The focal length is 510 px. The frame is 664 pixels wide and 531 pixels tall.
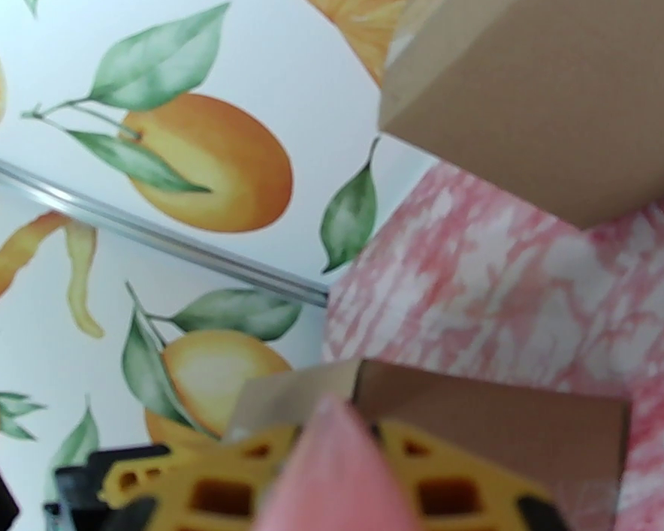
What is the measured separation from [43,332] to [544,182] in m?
0.726

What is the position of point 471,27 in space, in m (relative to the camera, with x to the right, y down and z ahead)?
(0.059, -0.099, 0.187)

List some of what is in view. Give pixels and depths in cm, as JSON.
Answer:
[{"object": "box", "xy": [490, 429], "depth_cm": 19.8}, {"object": "knife", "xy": [333, 519], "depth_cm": 6.1}]

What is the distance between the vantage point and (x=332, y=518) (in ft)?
0.202

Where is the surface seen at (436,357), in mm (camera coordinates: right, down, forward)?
(97, 88, 457)

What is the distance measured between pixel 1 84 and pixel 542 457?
0.821 meters

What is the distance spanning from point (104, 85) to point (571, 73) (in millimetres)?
615

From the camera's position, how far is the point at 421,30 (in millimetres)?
238

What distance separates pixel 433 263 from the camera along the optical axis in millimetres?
527

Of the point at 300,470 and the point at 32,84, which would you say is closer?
the point at 300,470

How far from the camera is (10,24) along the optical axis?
1.708 feet

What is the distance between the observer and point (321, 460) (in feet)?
0.250

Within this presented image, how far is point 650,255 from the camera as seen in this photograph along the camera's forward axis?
25.2 cm

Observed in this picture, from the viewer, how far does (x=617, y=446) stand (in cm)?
22.0

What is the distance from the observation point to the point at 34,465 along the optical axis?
575mm

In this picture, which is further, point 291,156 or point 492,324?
point 291,156

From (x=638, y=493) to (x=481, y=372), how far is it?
0.623 ft

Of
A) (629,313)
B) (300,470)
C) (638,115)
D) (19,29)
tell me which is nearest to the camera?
(300,470)
